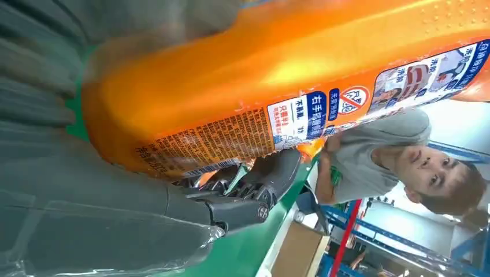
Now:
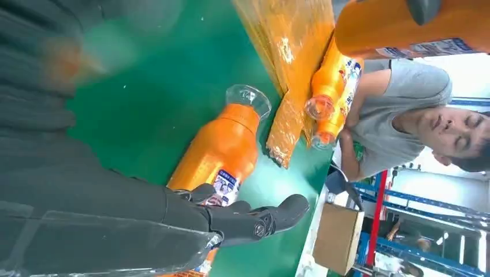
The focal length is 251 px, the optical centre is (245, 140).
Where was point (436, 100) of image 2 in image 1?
[414, 140]
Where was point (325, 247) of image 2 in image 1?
[284, 264]
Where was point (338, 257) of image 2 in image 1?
out of view
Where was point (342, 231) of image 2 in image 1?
[304, 251]
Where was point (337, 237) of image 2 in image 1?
[298, 257]
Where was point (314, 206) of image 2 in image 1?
[281, 222]
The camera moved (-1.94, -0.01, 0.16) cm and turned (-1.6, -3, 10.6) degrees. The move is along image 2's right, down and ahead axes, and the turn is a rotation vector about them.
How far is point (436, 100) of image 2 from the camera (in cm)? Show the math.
Match in image 1: (414, 140)
Lens distortion: small
Corrected for the turn = (414, 140) rotated by (1.6, 3, -10.6) degrees = (430, 99)
Shift in x = 430 - 436 = -6 px, too small to triangulate
Depth by eye: about 74.4 cm
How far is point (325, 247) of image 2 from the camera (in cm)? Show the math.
Match in image 1: (284, 264)
Lens distortion: small
Corrected for the turn = (284, 264) rotated by (1.6, 3, -10.6) degrees = (319, 246)
Shift in x = 319 - 325 = -6 px, too small to triangulate
Depth by eye: about 82.3 cm
